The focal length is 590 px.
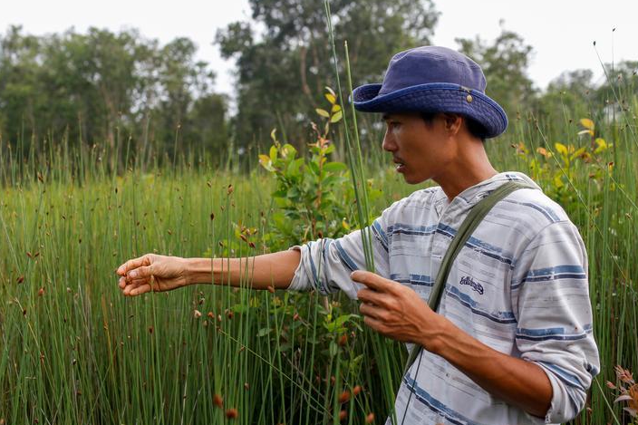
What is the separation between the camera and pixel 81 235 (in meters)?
2.46

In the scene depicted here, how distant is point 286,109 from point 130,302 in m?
23.4

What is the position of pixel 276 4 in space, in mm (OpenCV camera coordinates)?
(-1912, -9460, 26934)

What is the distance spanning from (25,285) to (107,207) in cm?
70

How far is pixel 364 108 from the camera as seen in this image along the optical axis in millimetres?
1527

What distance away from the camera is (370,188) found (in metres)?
2.47

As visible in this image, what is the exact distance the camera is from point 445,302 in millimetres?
1495

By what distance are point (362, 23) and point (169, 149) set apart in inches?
428

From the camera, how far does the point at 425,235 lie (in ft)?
5.33

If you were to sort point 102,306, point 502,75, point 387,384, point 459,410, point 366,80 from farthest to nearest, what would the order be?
1. point 502,75
2. point 366,80
3. point 102,306
4. point 459,410
5. point 387,384

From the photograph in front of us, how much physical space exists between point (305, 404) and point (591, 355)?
1.29 meters

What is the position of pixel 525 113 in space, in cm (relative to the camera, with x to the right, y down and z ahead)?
(112, -53, 322)

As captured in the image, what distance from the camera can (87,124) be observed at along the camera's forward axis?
30.2 m

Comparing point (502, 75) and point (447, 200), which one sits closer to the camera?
point (447, 200)

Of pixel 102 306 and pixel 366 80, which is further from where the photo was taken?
pixel 366 80

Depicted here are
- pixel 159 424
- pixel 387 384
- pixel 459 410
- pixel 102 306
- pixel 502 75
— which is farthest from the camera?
pixel 502 75

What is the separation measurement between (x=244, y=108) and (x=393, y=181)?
2266cm

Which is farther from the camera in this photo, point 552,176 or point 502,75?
point 502,75

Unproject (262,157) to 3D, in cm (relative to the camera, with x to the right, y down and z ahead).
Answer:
(-23, -22, 237)

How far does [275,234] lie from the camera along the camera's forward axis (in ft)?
7.84

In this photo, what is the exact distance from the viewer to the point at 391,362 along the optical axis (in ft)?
6.87

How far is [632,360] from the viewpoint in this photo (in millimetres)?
2145

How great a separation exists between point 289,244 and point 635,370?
136 cm
